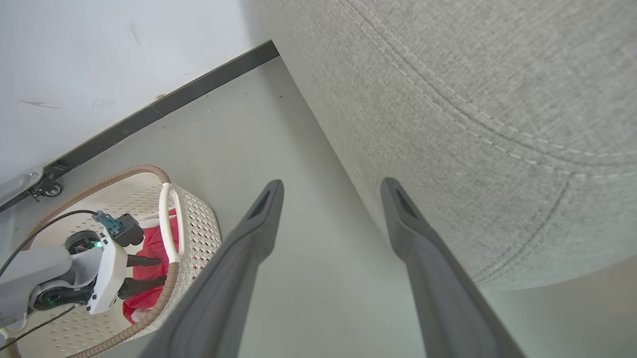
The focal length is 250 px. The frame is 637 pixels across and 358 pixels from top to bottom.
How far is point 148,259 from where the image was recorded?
0.377m

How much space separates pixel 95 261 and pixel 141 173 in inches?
5.25

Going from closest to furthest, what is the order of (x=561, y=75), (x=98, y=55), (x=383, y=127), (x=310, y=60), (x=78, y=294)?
(x=561, y=75) → (x=383, y=127) → (x=310, y=60) → (x=78, y=294) → (x=98, y=55)

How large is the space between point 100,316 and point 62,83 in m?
0.444

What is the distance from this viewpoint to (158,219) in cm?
47.0

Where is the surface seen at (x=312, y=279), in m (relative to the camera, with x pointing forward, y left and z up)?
(0.400, 0.010, -0.165)

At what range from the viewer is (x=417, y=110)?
12.5 cm

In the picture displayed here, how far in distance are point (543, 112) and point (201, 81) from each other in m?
0.632

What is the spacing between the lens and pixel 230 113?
0.565 m

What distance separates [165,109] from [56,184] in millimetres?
332

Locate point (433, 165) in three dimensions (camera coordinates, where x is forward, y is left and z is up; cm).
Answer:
(12.8, -6.0, 0.7)

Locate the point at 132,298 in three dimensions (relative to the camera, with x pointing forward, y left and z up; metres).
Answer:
(0.367, 0.288, -0.186)

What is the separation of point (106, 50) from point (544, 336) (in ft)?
2.790

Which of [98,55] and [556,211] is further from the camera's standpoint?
[98,55]

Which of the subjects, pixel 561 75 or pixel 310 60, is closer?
pixel 561 75

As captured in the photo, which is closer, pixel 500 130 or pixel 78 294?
pixel 500 130

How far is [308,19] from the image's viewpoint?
17.9 centimetres

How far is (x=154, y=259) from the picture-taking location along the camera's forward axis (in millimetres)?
387

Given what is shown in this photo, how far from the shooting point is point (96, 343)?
36.1cm

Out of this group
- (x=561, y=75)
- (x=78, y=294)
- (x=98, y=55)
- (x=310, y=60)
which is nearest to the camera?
(x=561, y=75)

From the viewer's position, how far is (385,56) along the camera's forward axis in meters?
0.132

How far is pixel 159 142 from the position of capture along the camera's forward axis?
0.574 m

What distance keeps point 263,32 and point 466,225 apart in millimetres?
569
